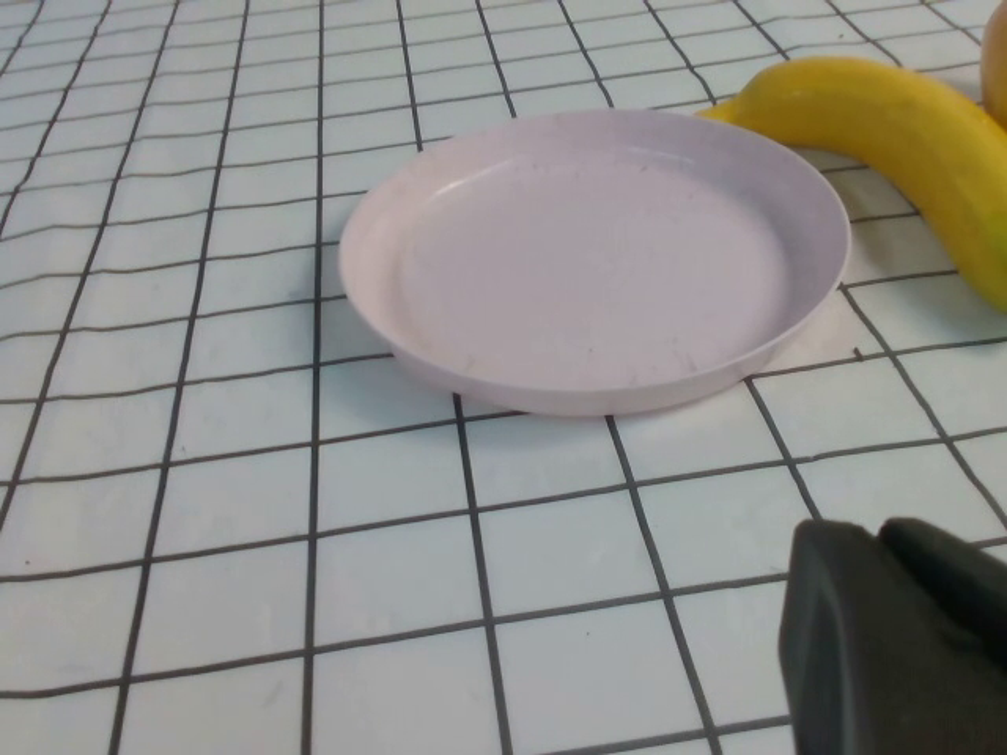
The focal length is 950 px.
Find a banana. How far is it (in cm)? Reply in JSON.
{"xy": [897, 132], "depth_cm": 36.9}
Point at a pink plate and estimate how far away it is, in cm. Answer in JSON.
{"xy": [598, 260], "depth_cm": 37.0}
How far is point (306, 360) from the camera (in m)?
0.344
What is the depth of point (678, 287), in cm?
35.3
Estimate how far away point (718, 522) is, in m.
0.273
